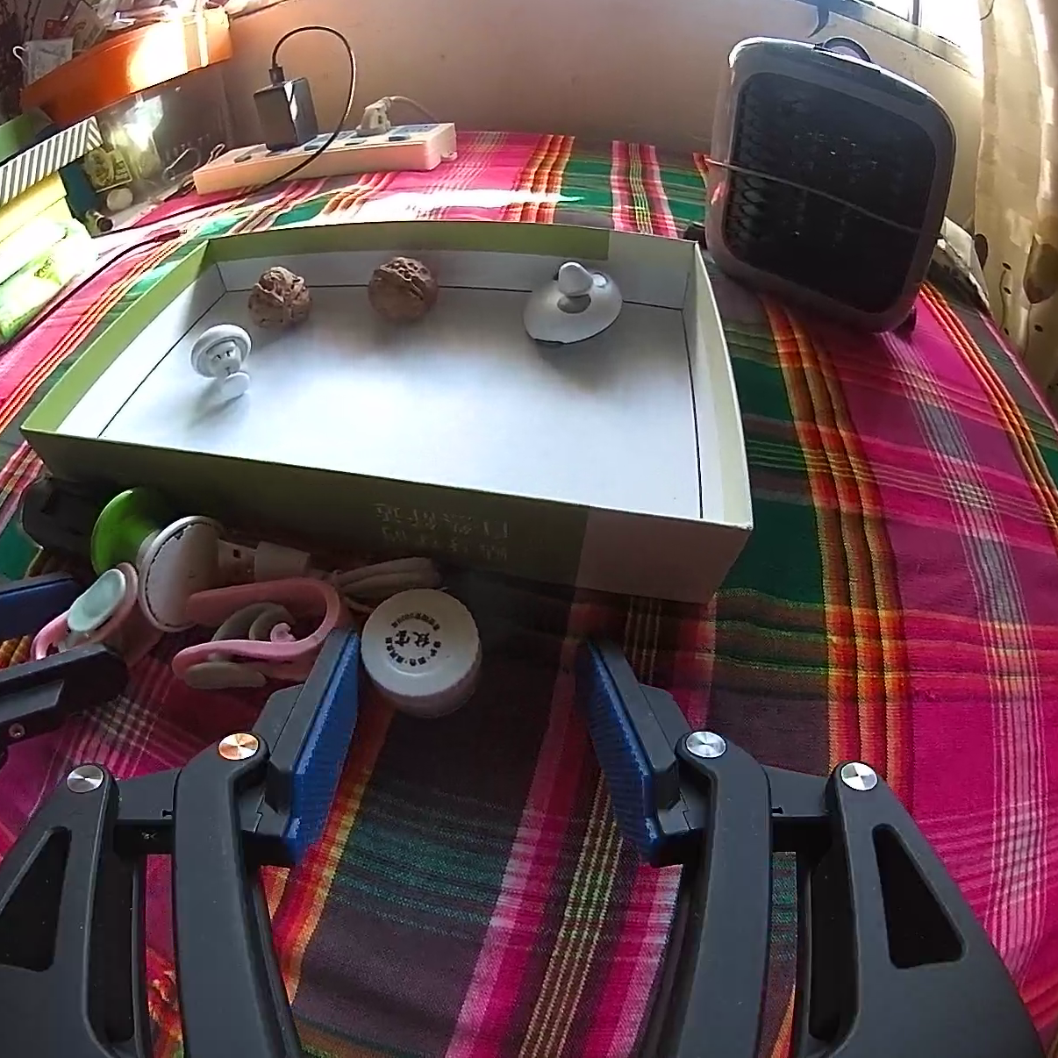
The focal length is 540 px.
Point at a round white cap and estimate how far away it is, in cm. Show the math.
Position in the image: (422, 651)
Endpoints: (400, 593), (445, 713)
Size in the image = √((445 − 400)² + (713 − 593)²) = 128 px
Physical size ≈ 2.9 cm
Depth = focal length × physical size / size in the image = 540 × 2.9 / 128 = 12.2 cm
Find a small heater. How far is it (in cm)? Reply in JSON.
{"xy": [830, 182], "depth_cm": 16.1}
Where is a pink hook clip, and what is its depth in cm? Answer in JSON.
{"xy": [260, 638], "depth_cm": 12.5}
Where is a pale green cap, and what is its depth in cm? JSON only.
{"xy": [97, 611], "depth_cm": 12.0}
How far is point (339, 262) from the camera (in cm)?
23.4
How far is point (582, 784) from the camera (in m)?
0.109
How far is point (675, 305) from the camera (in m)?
0.212
